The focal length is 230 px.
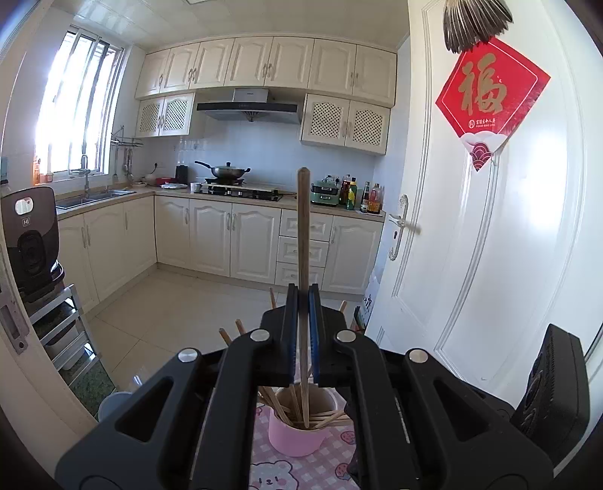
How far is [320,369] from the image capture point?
6.7 cm

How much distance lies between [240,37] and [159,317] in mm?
2424

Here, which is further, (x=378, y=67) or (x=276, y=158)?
(x=276, y=158)

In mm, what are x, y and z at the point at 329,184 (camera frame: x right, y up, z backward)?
(214, 400, -1917)

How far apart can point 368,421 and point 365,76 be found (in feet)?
7.020

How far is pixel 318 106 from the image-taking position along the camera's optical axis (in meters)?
1.786

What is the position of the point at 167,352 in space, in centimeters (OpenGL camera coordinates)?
(-80.0, -70.3, -105.8)

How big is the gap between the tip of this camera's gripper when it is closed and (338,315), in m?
0.037

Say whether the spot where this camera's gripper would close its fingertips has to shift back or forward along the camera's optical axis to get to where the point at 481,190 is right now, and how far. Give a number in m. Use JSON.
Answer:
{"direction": "forward", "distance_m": 0.292}

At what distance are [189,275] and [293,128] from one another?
171.2 cm

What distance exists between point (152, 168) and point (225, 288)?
1684mm

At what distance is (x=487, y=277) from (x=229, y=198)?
1747 mm

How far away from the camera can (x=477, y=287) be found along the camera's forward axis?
16.54 inches

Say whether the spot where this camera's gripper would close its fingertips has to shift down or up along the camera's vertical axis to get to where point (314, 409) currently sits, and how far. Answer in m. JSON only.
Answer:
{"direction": "down", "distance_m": 0.193}

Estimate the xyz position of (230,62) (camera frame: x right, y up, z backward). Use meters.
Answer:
(-0.652, 1.519, -1.592)

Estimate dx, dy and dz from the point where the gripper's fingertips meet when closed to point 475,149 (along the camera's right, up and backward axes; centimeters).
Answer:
(42.5, 23.9, -30.3)

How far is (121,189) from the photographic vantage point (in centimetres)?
166.4

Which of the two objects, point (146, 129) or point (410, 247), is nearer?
point (410, 247)

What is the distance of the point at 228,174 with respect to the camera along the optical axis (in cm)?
194.9

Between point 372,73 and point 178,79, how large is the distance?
5.902 feet

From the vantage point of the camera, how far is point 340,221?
1.782 meters

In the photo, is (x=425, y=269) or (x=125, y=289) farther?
(x=125, y=289)

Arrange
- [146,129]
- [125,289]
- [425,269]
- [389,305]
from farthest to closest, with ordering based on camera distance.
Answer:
[146,129], [125,289], [389,305], [425,269]

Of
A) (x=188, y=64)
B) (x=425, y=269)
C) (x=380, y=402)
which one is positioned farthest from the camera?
(x=188, y=64)

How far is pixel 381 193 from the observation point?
1863mm

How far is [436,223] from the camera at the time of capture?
1.986ft

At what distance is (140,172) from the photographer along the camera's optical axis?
82.52 inches
